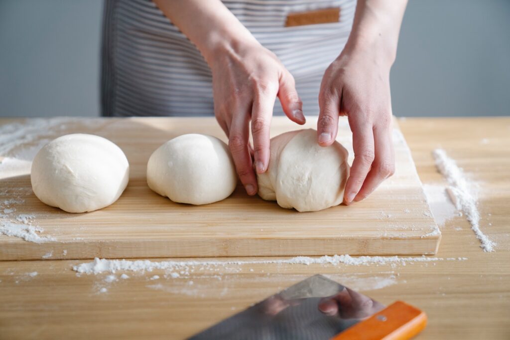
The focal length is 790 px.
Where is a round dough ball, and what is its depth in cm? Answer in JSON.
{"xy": [79, 173], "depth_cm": 79.7}
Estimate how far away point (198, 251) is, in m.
0.762
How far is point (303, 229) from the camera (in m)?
0.778
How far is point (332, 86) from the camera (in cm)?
80.7
